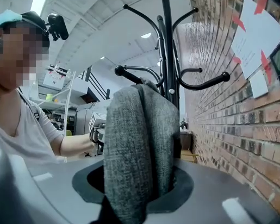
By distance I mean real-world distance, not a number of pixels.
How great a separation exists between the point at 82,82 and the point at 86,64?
2.132 m

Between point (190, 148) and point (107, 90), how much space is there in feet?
15.627

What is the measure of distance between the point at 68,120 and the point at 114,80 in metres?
4.014

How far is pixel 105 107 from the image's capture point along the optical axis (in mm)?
1987

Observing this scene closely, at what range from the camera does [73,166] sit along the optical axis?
56 millimetres

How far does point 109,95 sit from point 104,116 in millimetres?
4776

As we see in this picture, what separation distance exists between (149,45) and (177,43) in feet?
4.933

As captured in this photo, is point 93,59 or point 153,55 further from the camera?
point 153,55

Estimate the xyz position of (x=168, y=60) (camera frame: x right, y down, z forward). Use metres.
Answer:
(0.065, -0.113, 0.163)

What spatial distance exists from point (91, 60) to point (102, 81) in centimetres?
350.6

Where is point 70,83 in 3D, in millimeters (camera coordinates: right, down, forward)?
(-1036, -435, 961)

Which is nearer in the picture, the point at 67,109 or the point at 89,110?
the point at 67,109

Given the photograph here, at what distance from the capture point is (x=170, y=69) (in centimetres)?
16.8

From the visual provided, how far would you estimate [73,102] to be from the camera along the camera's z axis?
11.152 ft

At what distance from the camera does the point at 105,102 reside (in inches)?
79.92

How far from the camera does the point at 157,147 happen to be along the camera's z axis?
0.073 metres

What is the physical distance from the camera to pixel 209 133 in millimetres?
781

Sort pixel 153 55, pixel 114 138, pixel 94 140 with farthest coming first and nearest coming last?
pixel 153 55 > pixel 94 140 > pixel 114 138

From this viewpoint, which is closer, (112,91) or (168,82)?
(168,82)

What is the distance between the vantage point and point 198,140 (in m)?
1.262

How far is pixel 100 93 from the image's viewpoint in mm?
4203

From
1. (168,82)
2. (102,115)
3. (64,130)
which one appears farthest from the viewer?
(64,130)

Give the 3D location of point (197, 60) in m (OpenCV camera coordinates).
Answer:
(0.888, -0.776, 1.004)
